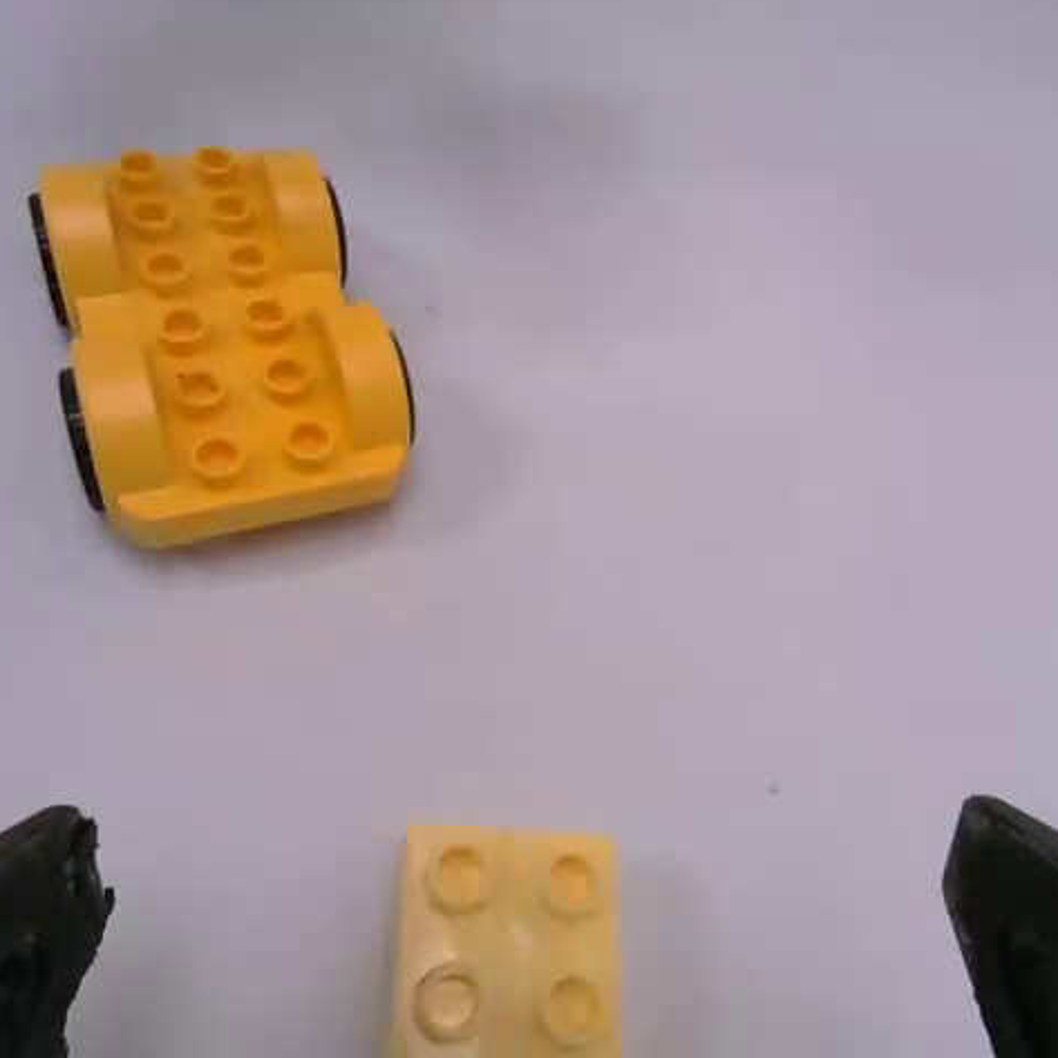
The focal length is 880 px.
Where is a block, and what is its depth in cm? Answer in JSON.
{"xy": [506, 951], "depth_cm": 12.2}
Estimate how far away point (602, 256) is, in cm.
24.0
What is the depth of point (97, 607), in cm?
15.8
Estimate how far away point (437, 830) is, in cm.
13.1
